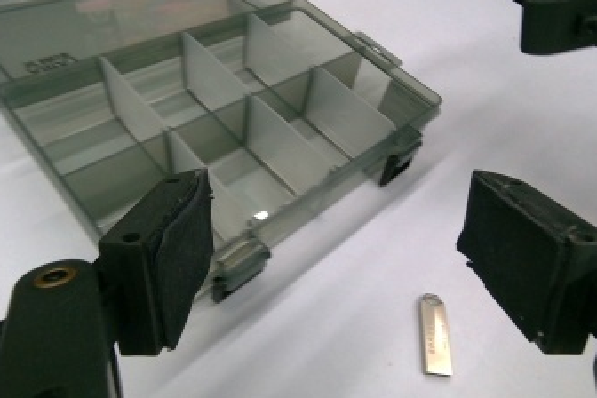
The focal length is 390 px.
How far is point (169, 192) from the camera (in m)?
0.077
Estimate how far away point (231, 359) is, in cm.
16.4
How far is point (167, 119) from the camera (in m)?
0.235
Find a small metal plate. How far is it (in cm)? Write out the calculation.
Pixel: (436, 342)
Edge pixels: (431, 295), (438, 373)
Size in pixels = sqrt((438 - 431)^2 + (373 - 295)^2) = 78 px
Physical size: about 3.6 cm
Depth = focal length * physical size / size in pixels = 390 * 3.6 / 78 = 18.0 cm
